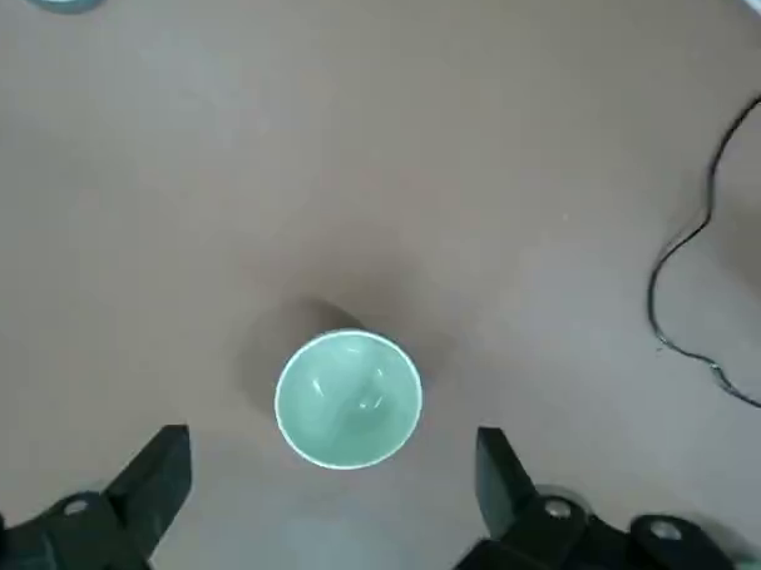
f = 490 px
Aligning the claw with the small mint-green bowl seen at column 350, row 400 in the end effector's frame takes 1 centimeter to the left and 10 centimeters down.
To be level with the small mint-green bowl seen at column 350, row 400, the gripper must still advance 27 centimeters.
